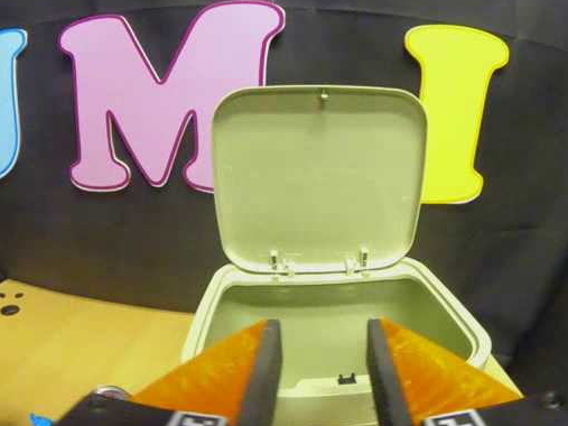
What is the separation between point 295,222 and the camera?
335 millimetres

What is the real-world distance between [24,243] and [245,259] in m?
0.60

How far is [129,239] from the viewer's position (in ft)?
1.96

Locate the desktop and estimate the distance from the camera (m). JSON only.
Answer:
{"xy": [53, 351], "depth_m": 0.545}

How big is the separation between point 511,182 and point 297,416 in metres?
0.51

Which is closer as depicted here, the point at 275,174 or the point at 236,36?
the point at 275,174

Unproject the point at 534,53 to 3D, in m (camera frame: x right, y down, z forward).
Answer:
(0.377, -0.265, 0.392)

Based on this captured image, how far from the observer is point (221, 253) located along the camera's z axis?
23.41 inches

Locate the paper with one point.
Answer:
(38, 424)

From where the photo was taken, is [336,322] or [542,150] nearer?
[336,322]

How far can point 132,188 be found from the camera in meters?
0.54

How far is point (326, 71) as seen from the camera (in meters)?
0.44

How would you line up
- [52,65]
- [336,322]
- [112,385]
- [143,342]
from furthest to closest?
1. [143,342]
2. [112,385]
3. [52,65]
4. [336,322]

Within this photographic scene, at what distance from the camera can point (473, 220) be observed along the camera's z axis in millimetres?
539

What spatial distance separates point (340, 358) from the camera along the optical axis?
0.43 metres

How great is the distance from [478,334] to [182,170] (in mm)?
450

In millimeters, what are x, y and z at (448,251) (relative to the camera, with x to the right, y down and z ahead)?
(283, 83, 576)

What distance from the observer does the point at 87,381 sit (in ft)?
1.59

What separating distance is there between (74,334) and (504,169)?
87.7 centimetres

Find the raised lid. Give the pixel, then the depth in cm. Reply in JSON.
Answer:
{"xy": [319, 175], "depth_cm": 31.3}
